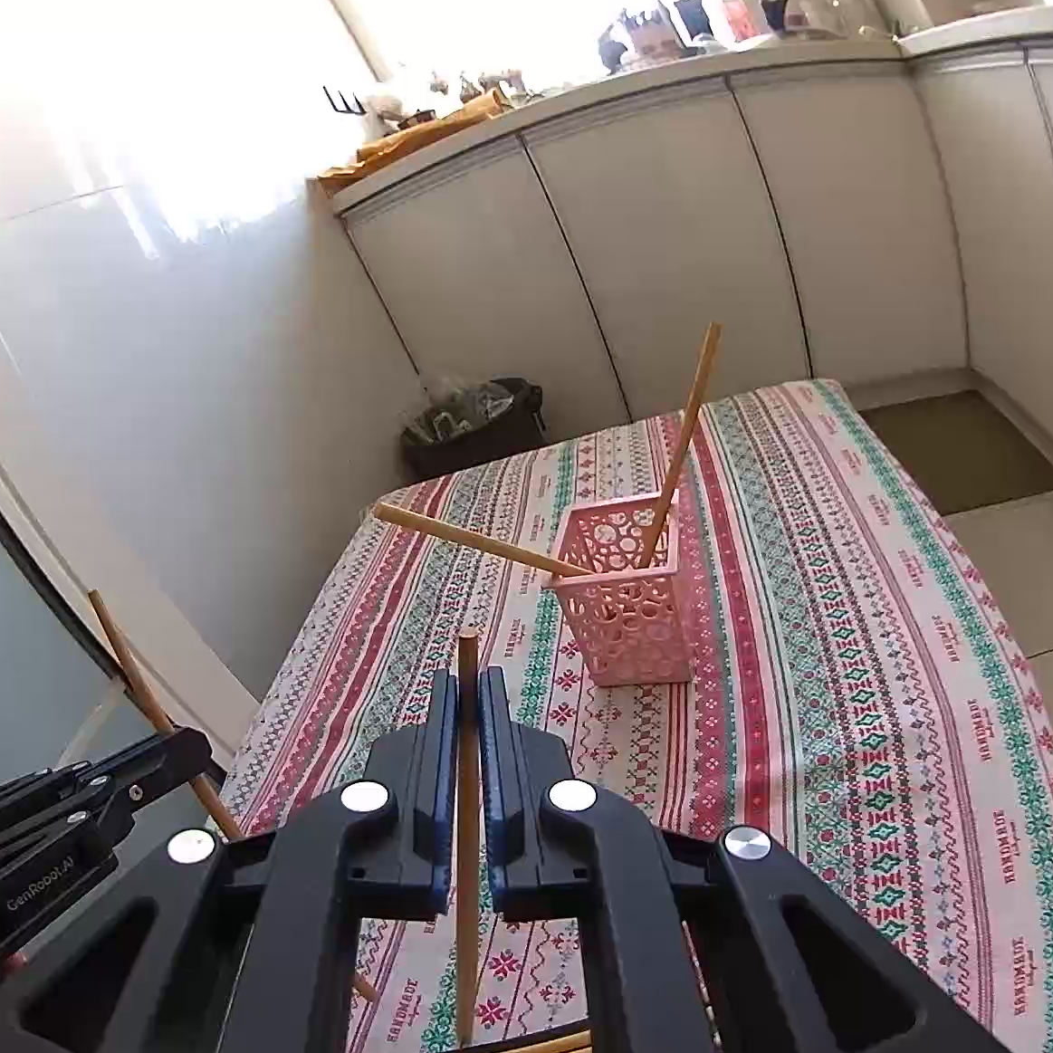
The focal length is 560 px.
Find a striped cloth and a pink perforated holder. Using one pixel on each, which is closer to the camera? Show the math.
Striped cloth: pixel (863, 711), depth ~ 24.9 cm
Pink perforated holder: pixel (626, 617), depth ~ 29.9 cm
Depths: 24.9 < 29.9
Closer to the camera: striped cloth
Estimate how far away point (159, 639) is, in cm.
37.3
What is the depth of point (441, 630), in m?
0.476
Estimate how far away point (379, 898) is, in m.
0.061
